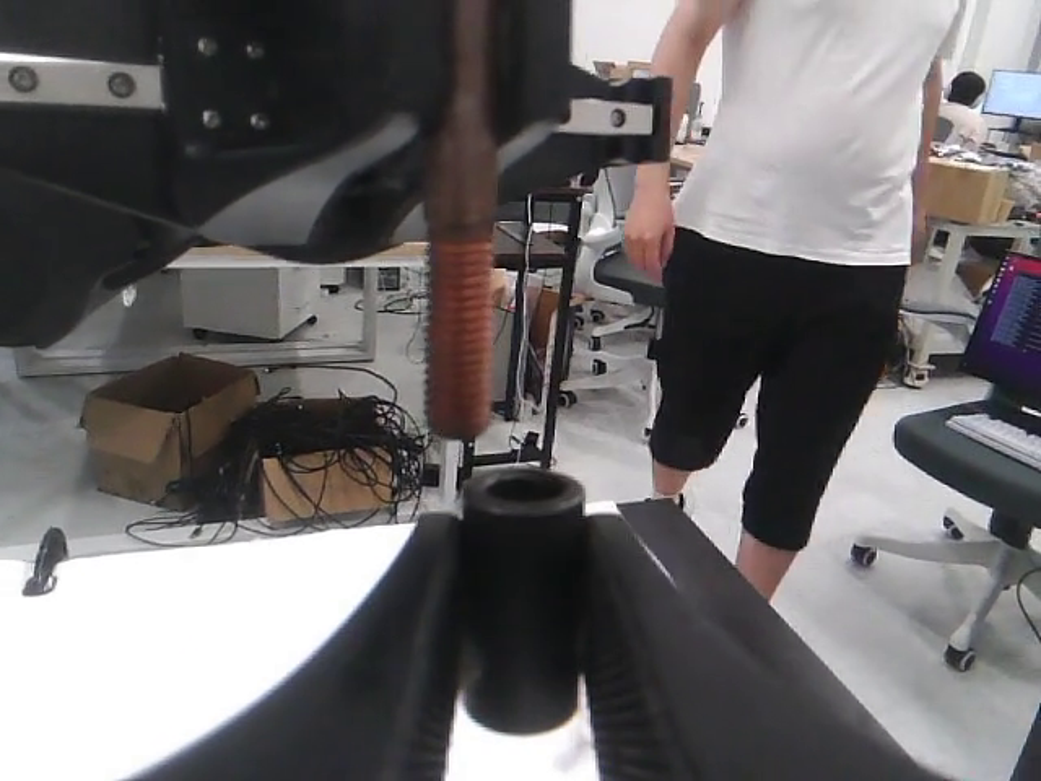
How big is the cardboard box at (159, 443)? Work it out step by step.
Real size: about 42.4 cm
Edges: (145, 502), (181, 355)
Size in the image = sqrt((181 - 145)^2 + (502 - 355)^2) = 151 px
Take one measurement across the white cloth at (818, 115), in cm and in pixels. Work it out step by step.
Real size: about 29.9 cm
Edges: (722, 95), (919, 138)
Size in the image = sqrt((919 - 722)^2 + (138 - 95)^2) = 202 px
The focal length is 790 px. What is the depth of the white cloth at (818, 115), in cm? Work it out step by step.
Depth = focal length * real size / size in the image = 790 * 29.9 / 202 = 116.9 cm
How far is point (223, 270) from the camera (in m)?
3.019
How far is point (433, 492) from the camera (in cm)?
217.3
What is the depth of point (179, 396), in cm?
225.7
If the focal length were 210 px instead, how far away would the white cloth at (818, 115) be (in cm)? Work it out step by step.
Depth = focal length * real size / size in the image = 210 * 29.9 / 202 = 31.1 cm
